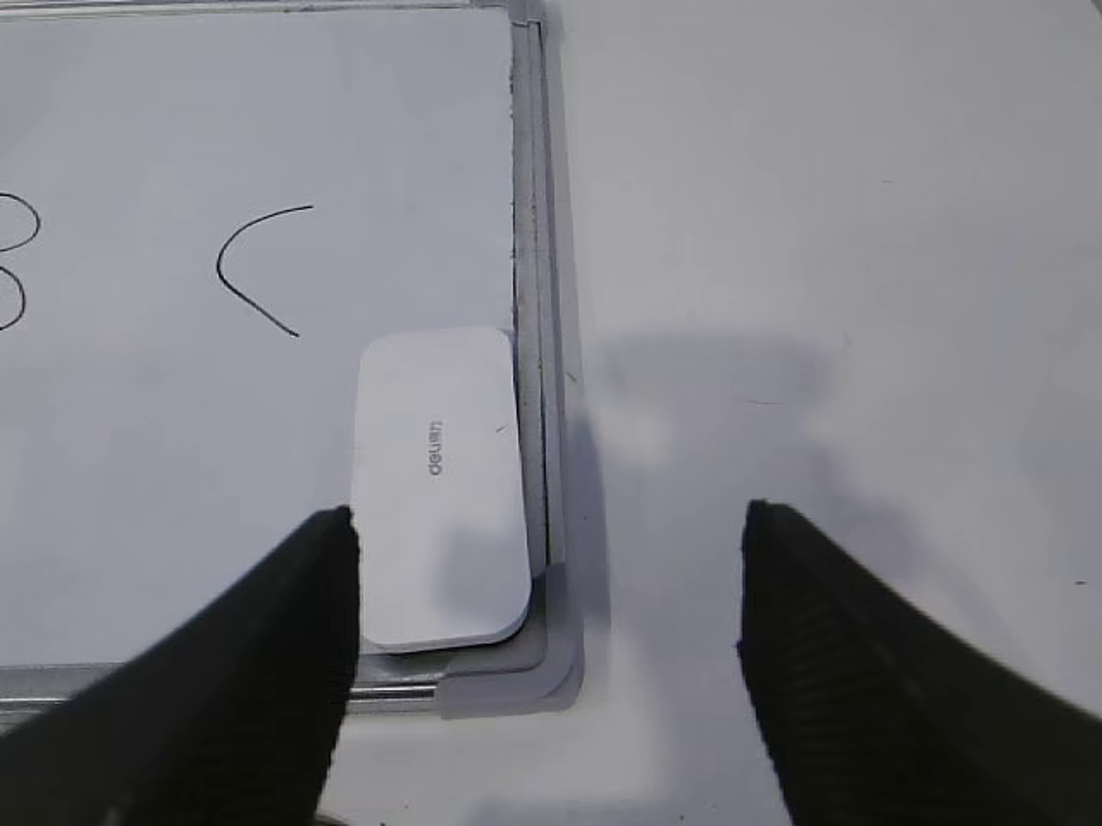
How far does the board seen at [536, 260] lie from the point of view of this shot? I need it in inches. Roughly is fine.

16in

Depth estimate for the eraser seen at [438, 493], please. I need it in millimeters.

294mm

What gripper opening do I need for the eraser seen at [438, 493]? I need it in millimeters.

60mm

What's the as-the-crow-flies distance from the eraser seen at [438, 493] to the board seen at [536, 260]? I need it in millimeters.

148mm

